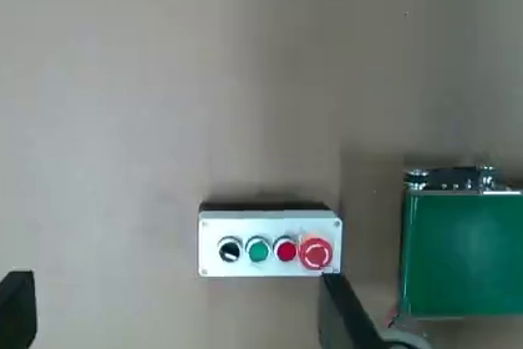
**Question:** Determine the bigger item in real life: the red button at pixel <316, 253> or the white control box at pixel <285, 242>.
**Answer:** The white control box

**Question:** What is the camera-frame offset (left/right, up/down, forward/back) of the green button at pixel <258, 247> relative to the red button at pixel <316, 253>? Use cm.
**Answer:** 6.7 centimetres left, 0.6 centimetres up, 0.7 centimetres forward

